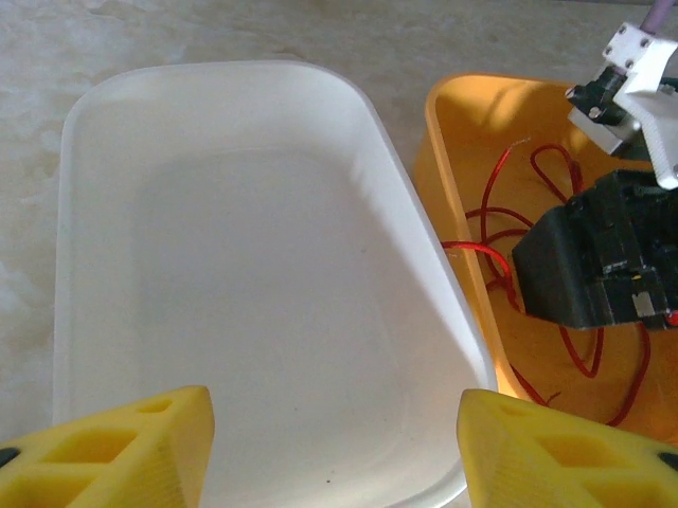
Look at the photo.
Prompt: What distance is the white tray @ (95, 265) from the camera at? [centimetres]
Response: 18 cm

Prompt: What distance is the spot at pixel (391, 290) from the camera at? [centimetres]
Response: 24 cm

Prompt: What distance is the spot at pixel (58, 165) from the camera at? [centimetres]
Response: 27 cm

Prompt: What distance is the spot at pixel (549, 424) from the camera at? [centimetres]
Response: 7 cm

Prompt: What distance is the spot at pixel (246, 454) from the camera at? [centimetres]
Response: 20 cm

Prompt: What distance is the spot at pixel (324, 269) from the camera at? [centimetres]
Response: 26 cm

